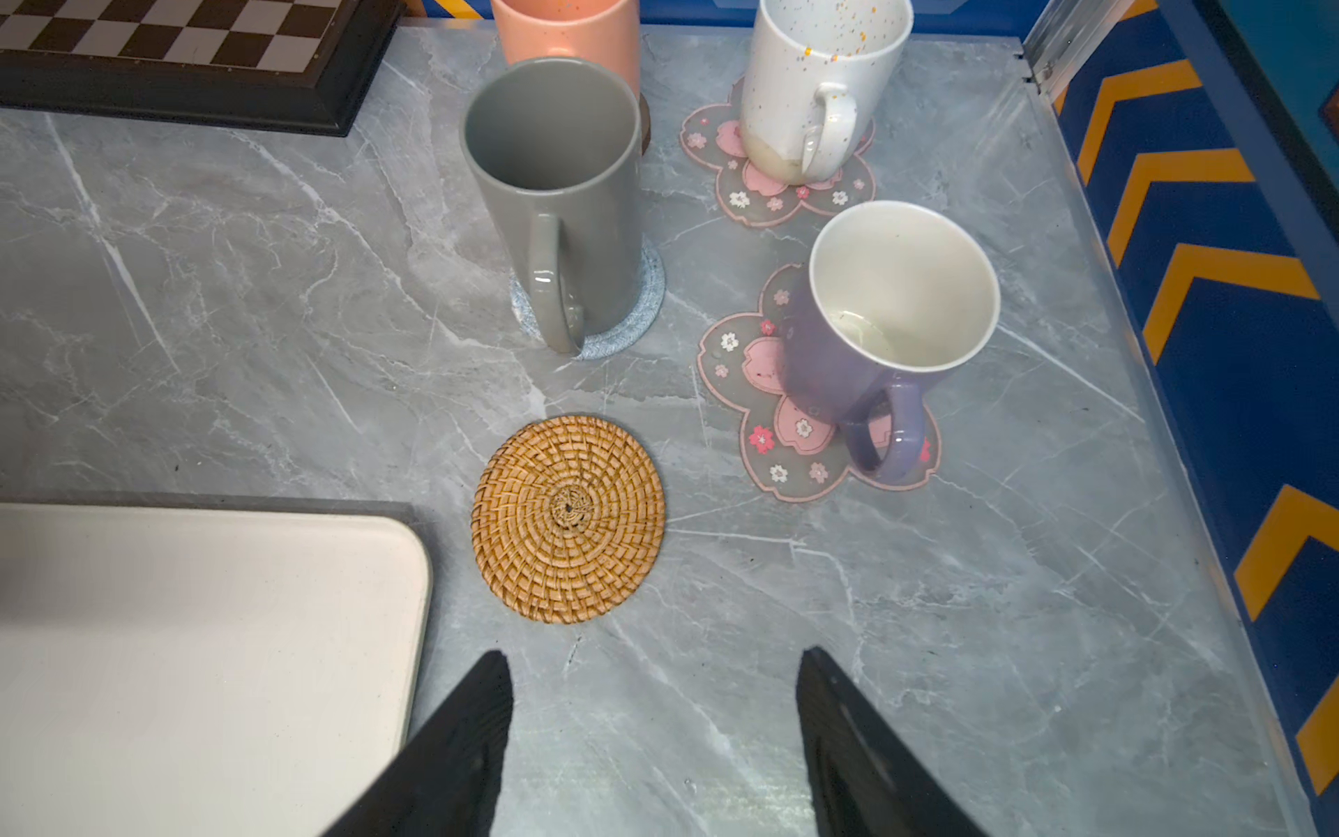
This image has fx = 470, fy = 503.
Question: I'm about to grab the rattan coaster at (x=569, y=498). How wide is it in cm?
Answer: 10.7 centimetres

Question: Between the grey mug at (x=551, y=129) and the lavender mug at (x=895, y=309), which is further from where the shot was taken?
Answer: the lavender mug

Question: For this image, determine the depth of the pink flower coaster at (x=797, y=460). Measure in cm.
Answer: 27.7 centimetres

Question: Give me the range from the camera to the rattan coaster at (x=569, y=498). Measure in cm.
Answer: 26.5 centimetres

